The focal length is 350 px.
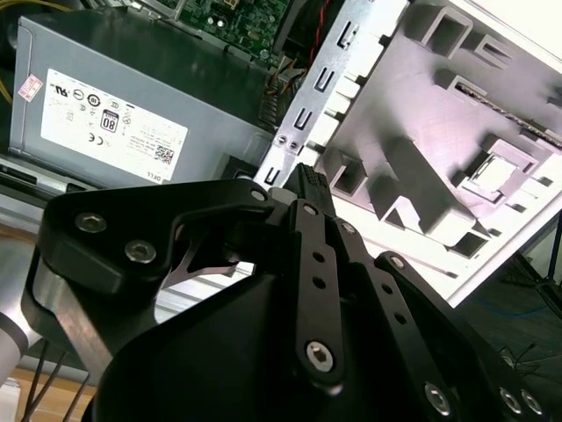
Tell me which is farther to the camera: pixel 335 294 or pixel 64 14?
pixel 64 14

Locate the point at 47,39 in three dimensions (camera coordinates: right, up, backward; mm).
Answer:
(-118, 86, -174)

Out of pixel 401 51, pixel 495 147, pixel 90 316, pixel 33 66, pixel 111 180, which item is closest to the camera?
pixel 90 316

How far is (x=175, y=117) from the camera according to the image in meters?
0.195

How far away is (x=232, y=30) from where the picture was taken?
0.298 meters

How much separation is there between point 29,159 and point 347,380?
0.225m

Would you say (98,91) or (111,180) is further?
(111,180)

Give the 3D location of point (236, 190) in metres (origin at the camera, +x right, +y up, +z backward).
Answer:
(-0.014, 0.006, -0.114)

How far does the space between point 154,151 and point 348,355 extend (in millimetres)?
171

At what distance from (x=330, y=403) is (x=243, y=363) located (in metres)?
0.017

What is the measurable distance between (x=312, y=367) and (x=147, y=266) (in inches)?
1.53

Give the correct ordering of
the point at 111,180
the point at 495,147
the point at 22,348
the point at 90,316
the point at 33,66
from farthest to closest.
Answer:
the point at 22,348
the point at 495,147
the point at 111,180
the point at 33,66
the point at 90,316

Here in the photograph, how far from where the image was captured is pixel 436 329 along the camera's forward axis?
0.323 ft

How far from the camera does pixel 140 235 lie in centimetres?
8.0

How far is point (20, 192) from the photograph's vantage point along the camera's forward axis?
208 mm

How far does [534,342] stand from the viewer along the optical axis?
1.875 m

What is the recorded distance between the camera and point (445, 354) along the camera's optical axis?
0.307 feet

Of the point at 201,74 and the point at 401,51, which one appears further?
the point at 401,51

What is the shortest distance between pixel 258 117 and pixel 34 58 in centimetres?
12.1

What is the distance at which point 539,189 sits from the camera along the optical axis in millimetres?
398

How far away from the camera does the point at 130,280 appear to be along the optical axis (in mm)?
69

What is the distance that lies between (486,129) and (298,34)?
273 mm

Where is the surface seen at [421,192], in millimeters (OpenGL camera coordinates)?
(117, 14, -286)
